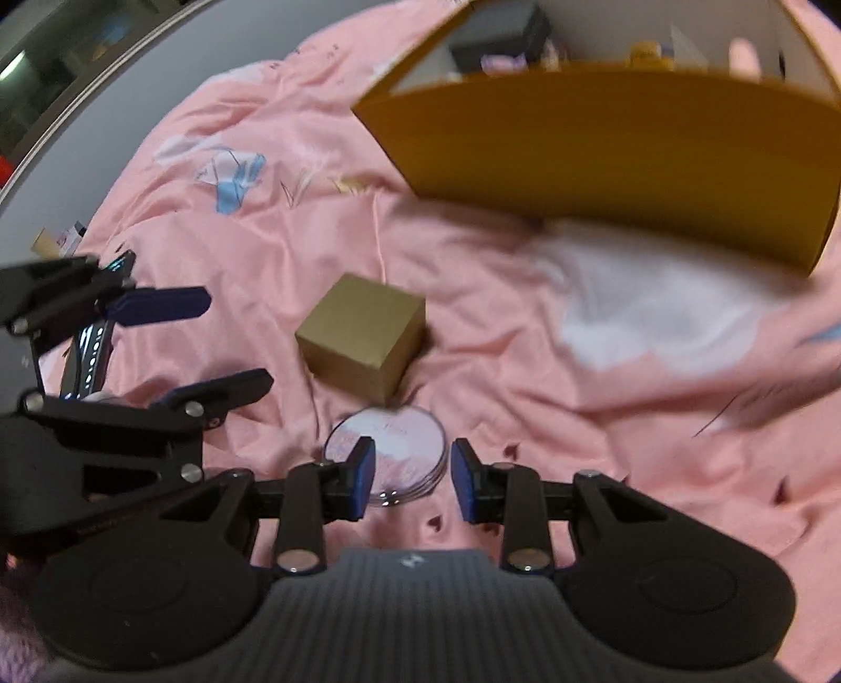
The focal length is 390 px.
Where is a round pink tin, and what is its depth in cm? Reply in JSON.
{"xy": [389, 447], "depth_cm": 21.6}
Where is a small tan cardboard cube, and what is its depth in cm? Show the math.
Position in the image: (363, 337)
Endpoints: (333, 389), (385, 285)
Size in pixels = √((385 - 333)² + (389 - 285)²) = 116 px
Real size ≈ 7.2 cm
Depth = focal length · real size / size in pixels = 390 · 7.2 / 116 = 24.2 cm
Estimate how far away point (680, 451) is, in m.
0.154
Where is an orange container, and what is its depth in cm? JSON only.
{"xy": [605, 153], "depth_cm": 16.6}
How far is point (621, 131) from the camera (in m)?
0.147
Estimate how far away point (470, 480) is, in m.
0.098
